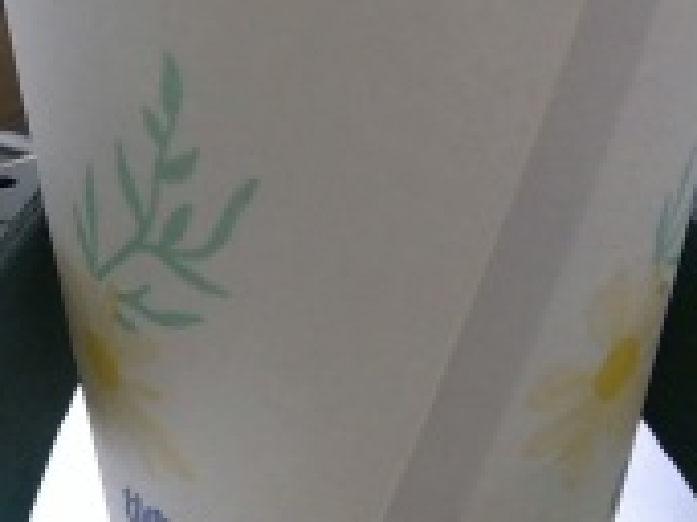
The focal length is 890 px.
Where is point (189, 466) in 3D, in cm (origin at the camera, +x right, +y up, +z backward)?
(-1.4, -1.8, -7.6)

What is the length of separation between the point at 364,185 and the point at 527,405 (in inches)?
0.95

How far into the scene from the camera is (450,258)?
65 mm

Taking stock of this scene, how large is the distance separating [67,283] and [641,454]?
291mm

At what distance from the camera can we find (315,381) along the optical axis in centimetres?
6.9

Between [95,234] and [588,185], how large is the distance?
0.127 feet

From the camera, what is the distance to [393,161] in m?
0.061

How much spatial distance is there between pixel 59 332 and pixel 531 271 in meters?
0.048

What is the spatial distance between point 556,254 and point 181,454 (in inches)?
1.39

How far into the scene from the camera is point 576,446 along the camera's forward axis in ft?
0.259

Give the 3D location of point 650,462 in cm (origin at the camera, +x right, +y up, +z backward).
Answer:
(10.5, -7.1, -32.8)

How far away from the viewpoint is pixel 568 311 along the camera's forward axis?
7.0cm

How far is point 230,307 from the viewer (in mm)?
67

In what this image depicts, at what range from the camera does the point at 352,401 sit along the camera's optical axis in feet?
0.227

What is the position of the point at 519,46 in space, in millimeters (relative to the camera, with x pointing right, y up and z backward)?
(11, 14, -59)

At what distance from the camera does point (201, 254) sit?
66 mm

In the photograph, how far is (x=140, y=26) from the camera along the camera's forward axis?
0.196ft

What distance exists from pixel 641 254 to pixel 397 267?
2.2 cm
